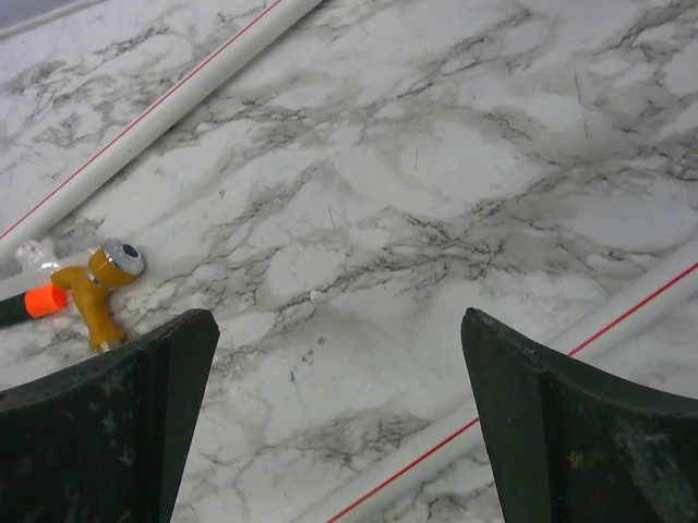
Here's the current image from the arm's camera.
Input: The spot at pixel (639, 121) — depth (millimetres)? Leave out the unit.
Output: 301
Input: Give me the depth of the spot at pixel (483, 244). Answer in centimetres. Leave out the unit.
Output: 31
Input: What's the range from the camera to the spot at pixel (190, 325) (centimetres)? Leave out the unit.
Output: 13
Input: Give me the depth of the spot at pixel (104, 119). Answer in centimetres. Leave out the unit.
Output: 45
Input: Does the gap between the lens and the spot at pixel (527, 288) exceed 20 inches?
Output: No.
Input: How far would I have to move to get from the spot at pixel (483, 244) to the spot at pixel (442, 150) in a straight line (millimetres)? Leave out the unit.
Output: 84
